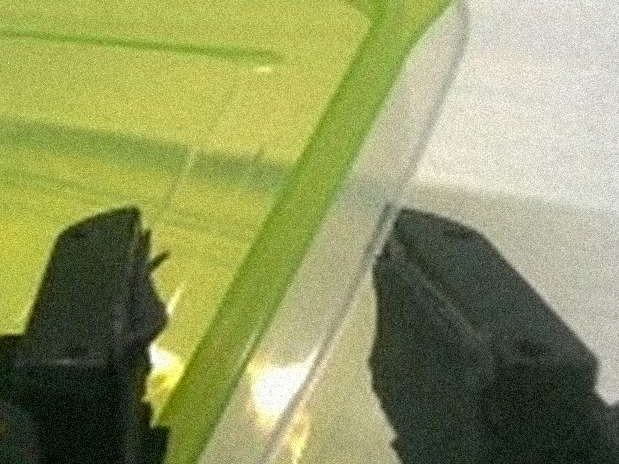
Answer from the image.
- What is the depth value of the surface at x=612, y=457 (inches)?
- roughly 2.8 inches
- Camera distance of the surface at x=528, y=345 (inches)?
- roughly 3.2 inches
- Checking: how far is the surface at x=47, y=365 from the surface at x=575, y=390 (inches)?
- roughly 1.7 inches
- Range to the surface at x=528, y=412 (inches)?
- roughly 3.1 inches
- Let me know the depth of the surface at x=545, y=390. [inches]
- roughly 3.1 inches
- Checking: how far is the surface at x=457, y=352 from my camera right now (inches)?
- roughly 3.3 inches
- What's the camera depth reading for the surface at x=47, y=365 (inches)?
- roughly 3.0 inches
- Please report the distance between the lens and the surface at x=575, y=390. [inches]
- roughly 3.1 inches
